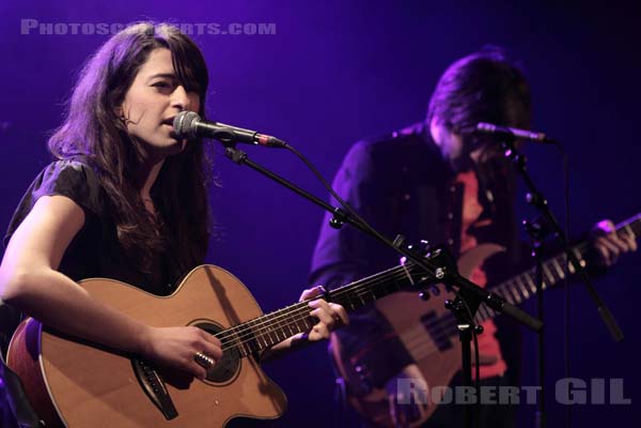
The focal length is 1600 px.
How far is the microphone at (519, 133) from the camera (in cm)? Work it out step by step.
Edge pixels: (475, 126), (553, 140)
Real span across the line of sight ≈ 34.4 cm
Span in the image = √((553 − 475)² + (140 − 126)²) = 79 px
Distance from the camera = focal length × real span ÷ span in the image = 1600 × 34.4 ÷ 79 = 696.7 cm
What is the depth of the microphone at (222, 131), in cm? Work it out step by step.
Edge pixels: (172, 125), (281, 140)
Real span across the line of sight ≈ 34.1 cm
Span in the image = √((281 − 172)² + (140 − 125)²) = 110 px
Distance from the camera = focal length × real span ÷ span in the image = 1600 × 34.1 ÷ 110 = 496.0 cm
